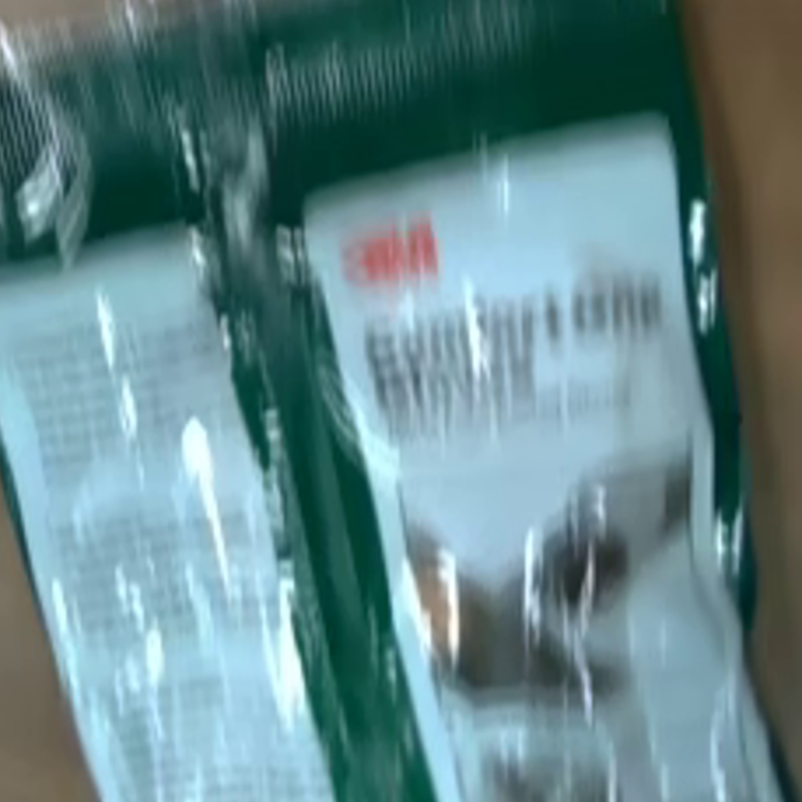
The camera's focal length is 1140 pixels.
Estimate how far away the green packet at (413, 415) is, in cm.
20.1
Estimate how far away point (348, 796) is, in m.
0.201
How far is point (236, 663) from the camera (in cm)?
20.1
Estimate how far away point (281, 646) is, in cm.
19.8
